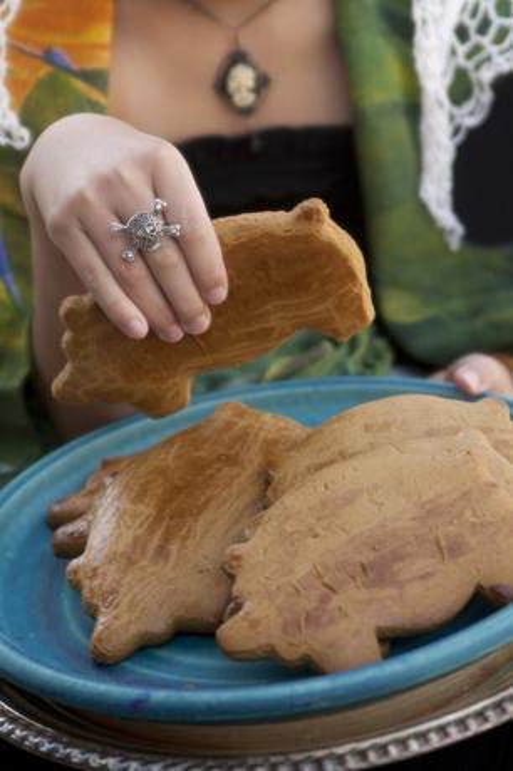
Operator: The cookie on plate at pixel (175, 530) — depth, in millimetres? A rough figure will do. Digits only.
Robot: 708
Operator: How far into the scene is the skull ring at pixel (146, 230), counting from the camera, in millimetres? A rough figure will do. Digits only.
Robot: 690
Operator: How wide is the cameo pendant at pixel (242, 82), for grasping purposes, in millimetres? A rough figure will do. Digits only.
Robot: 31
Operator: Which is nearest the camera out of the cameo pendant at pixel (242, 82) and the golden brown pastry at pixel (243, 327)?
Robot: golden brown pastry
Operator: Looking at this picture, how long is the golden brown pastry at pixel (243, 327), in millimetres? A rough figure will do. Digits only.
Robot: 142
